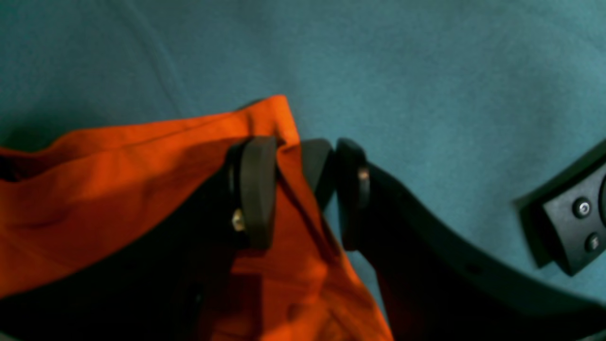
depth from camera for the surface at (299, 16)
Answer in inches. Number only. 4.1
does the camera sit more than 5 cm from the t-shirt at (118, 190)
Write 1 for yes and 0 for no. 1
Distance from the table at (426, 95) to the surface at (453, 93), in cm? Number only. 1.1
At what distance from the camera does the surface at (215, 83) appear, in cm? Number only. 10.8
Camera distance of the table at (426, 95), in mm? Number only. 109
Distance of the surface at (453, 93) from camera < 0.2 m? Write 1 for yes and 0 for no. 1
